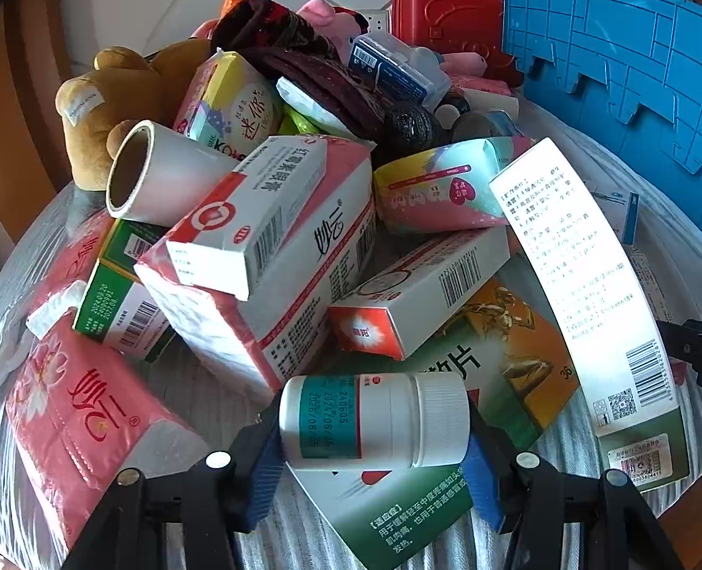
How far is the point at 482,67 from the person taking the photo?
440 millimetres

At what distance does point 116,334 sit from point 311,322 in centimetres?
10.2

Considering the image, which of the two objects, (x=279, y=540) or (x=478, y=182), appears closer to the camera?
(x=279, y=540)

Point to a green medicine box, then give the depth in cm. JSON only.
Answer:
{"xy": [423, 506], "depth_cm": 9.3}

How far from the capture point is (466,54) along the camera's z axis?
0.435 m

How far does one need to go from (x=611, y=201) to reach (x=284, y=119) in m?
0.293

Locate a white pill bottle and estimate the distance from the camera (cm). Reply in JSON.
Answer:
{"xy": [374, 420], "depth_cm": 9.0}

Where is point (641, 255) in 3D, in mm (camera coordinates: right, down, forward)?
(249, -34, 194)

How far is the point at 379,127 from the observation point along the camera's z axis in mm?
176

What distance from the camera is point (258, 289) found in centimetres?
9.6

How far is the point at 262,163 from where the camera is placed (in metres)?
0.108

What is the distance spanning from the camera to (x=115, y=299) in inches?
4.61

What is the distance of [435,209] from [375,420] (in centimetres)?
11.1

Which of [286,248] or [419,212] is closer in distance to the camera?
[286,248]

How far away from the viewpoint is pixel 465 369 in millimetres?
128

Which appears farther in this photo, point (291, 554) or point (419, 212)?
point (419, 212)

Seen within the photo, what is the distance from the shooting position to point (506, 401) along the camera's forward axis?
0.381 ft

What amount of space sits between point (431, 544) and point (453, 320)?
0.102 metres

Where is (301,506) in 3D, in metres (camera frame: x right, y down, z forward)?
(-0.022, 0.091, 0.110)
